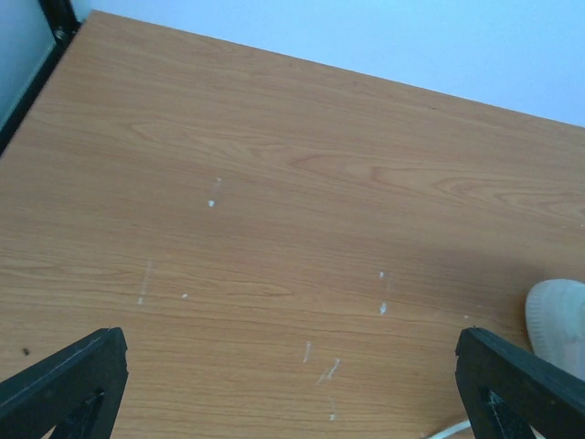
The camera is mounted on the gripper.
Tool tip moves 100 millimeters along its heading. Still short of the shoe afterwards?
1) No
2) Yes
=> 2
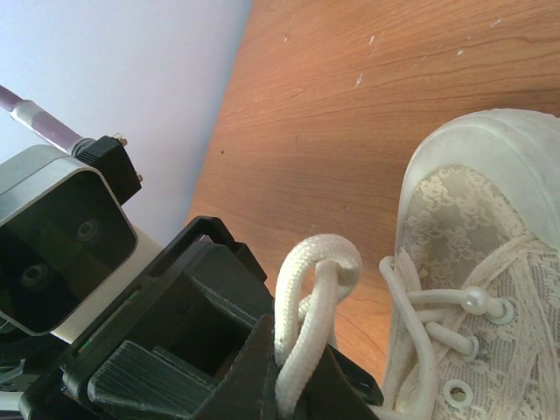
Tool tip moves 90 millimeters along its heading. Still short of the shoe at <471, 275> afterwards?
1) No
2) Yes
=> 1
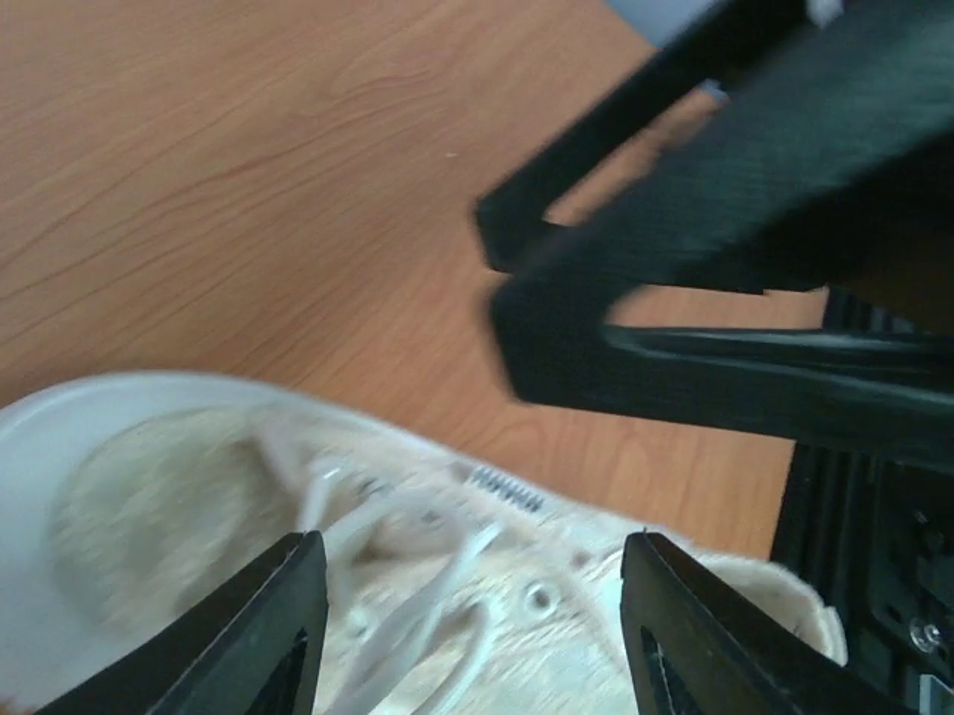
Tool tip moves 90 millimeters along its heading. Still short of the sneaker at <474, 580> afterwards?
1) Yes
2) No
=> 2
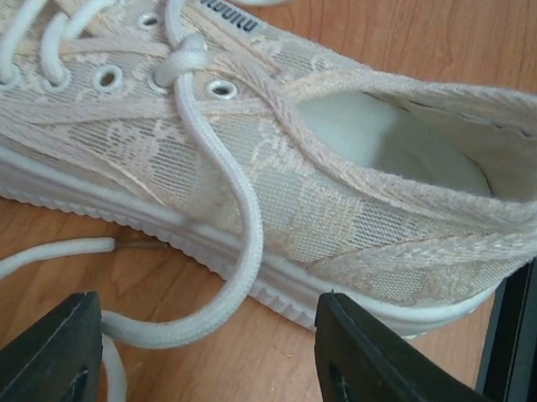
Tool tip moves 110 millimeters along its heading. Still short of the knot afterwards?
1) No
2) Yes
=> 1
